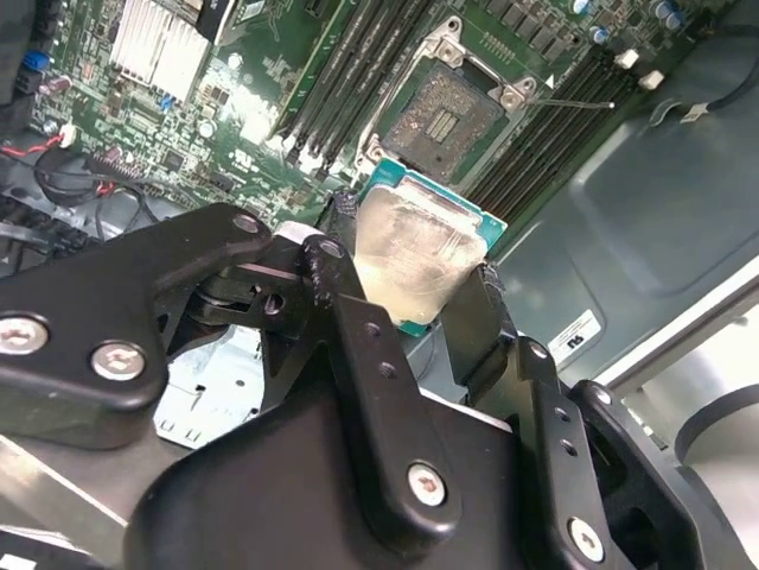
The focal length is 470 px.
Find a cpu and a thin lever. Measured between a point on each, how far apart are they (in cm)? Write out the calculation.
Cpu: pixel (415, 254), depth ≈ 14.6 cm
Thin lever: pixel (572, 105), depth ≈ 27.8 cm
Difference in the image plane ≈ 14.2 cm
Depth difference = 27.8 - 14.6 = 13.2 cm
Straight-line distance = sqrt(difference in the image plane^2 + depth difference^2) = sqrt(14.2^2 + 13.2^2) = 19.4 cm
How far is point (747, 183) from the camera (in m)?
0.20
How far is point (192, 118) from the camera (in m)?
0.29
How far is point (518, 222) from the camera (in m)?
0.33
